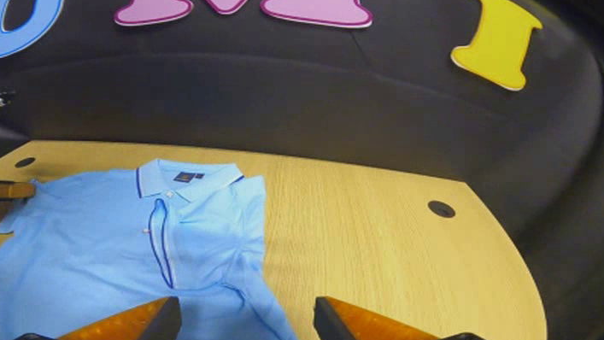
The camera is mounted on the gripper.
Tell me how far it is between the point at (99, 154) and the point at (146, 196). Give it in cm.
24.6 cm
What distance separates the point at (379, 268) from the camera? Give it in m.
0.301 m
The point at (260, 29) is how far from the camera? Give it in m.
0.332 m
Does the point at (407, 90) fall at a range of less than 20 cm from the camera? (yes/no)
no
